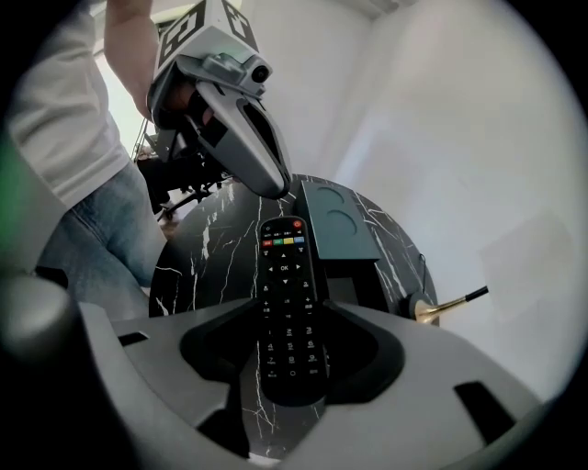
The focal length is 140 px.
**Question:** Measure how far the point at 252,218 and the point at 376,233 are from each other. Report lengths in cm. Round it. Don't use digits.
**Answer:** thirty-nine centimetres

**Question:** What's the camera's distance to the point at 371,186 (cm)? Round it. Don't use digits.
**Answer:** seventy-three centimetres

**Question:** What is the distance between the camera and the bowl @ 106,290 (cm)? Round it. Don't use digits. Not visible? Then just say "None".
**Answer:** None

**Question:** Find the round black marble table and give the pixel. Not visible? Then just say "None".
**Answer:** 207,240

